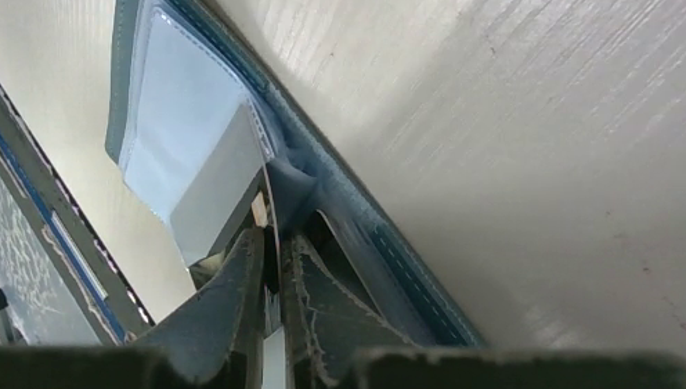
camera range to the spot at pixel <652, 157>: 0.09m
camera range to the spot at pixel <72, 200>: 0.33m
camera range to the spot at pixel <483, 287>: 0.12m
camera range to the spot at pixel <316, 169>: 0.14m
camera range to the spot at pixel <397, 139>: 0.12m
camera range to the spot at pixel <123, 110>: 0.19m
